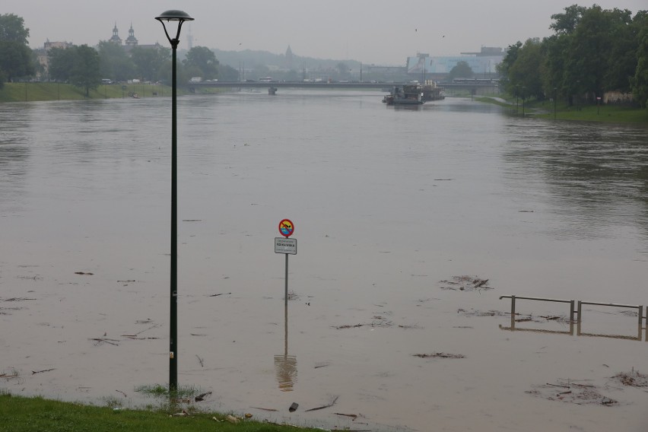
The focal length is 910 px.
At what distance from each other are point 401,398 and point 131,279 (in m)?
11.0

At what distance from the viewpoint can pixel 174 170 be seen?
15500mm

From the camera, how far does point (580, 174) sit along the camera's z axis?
172 feet

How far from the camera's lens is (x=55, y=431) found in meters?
12.7

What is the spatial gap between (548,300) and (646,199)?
23.5m

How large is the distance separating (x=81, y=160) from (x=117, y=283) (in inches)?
1379

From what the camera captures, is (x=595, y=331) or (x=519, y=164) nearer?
(x=595, y=331)

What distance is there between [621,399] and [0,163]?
4631cm

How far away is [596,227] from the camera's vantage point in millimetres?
33938

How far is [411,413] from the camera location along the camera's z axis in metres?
15.5

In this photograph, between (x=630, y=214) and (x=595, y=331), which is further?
(x=630, y=214)

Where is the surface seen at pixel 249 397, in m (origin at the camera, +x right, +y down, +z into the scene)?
(-1.32, 3.22, 16.09)

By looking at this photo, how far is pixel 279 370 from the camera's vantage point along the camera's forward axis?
58.0 ft

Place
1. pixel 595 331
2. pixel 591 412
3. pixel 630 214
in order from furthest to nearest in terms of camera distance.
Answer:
1. pixel 630 214
2. pixel 595 331
3. pixel 591 412

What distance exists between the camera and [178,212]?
116ft

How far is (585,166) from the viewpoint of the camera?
57.1 m

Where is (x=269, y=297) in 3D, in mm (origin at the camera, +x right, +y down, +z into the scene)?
(-1392, 2073, 23188)

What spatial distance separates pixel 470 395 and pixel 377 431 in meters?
2.59

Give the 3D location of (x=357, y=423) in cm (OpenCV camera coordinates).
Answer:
(56, 341, 1489)

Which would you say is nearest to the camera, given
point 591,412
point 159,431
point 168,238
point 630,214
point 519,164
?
point 159,431

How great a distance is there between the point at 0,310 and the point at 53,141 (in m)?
52.8

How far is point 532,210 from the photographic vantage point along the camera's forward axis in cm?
3831

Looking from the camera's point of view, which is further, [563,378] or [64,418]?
[563,378]
